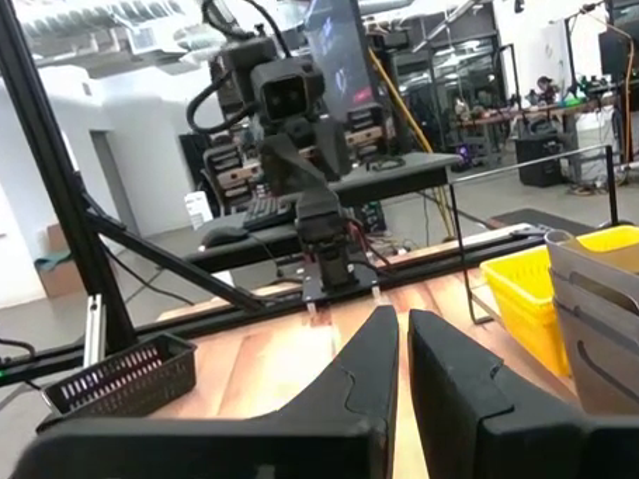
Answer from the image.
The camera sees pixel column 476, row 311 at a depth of 58.7 centimetres.
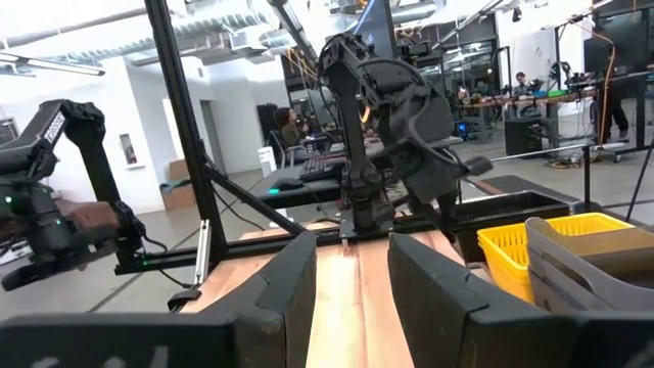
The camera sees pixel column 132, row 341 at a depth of 3.5 centimetres.
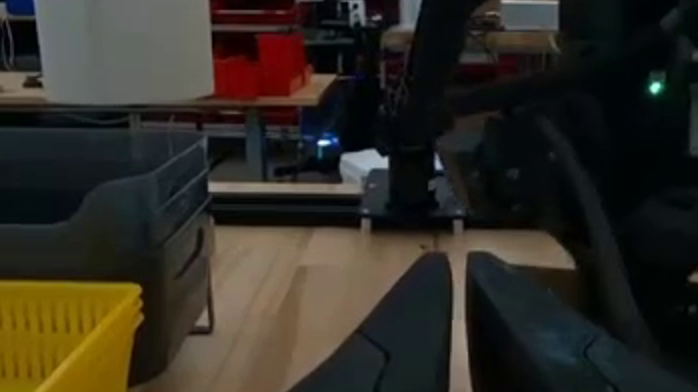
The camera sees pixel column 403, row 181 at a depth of 76.3 centimetres.
